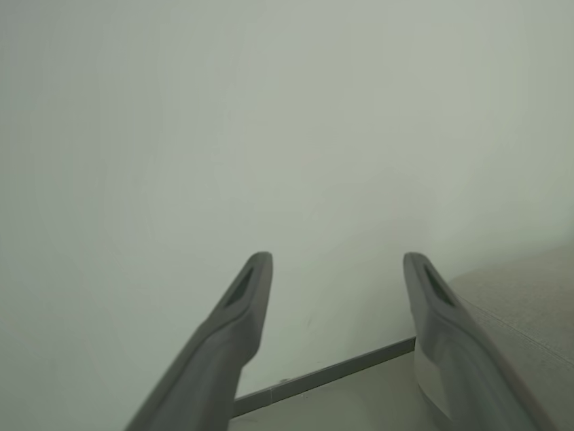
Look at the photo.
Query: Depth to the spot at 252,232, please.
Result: approximately 675 millimeters
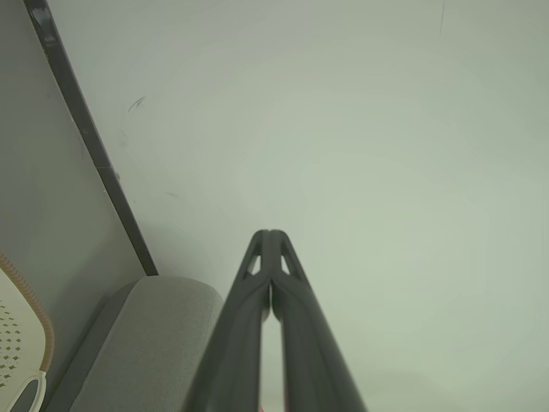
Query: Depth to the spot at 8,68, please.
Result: approximately 549 millimeters
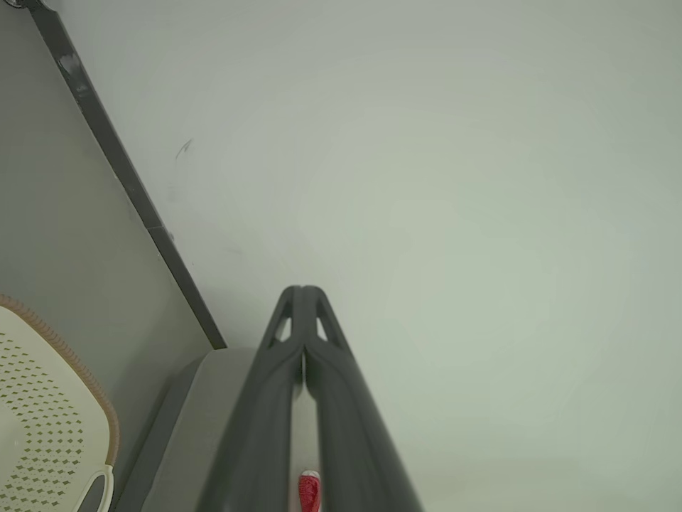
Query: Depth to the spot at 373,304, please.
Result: approximately 893 millimeters
